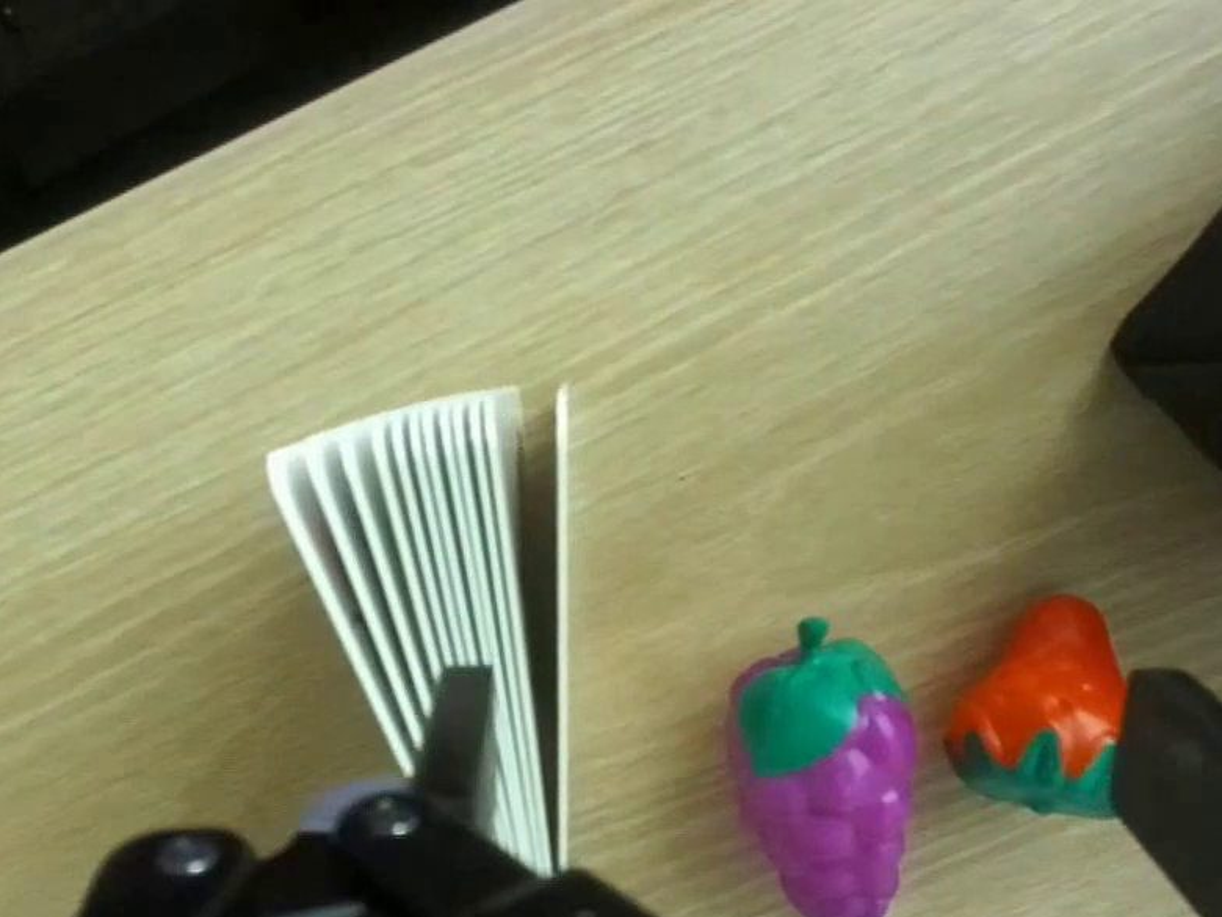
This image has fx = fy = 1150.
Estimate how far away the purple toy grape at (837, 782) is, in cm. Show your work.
True size ≈ 3.8 cm
Edge pixels: (737, 782), (912, 782)
Size in pixels = 912 - 737 = 175 px
Depth = focal length × true size / size in pixels = 1150 × 3.8 / 175 = 25.0 cm
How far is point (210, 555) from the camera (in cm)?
28.1
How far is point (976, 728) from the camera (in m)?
0.263
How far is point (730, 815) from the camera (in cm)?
29.8
